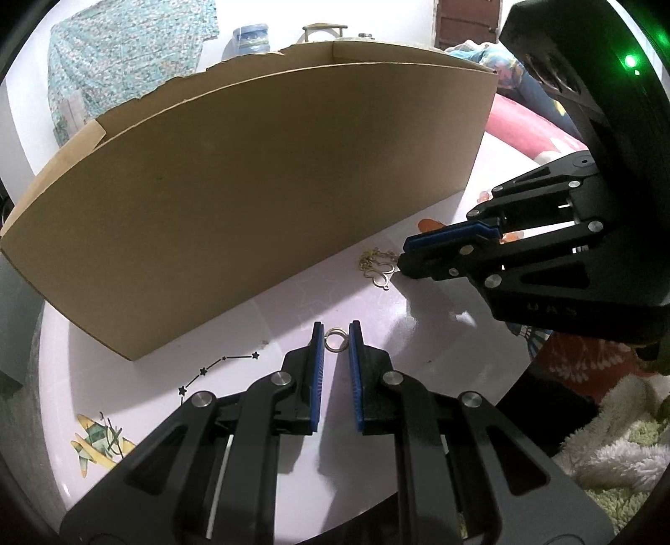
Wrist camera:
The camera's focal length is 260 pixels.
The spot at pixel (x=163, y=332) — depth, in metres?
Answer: Approx. 0.116 metres
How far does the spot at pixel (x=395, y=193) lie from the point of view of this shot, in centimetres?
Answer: Approx. 15.0 centimetres
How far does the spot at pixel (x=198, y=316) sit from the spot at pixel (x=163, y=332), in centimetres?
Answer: Approx. 2.4 centimetres
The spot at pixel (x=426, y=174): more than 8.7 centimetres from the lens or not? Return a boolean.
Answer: True
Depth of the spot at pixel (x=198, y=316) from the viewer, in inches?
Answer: Approx. 4.9 inches
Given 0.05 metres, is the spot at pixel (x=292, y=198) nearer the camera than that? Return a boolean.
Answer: False
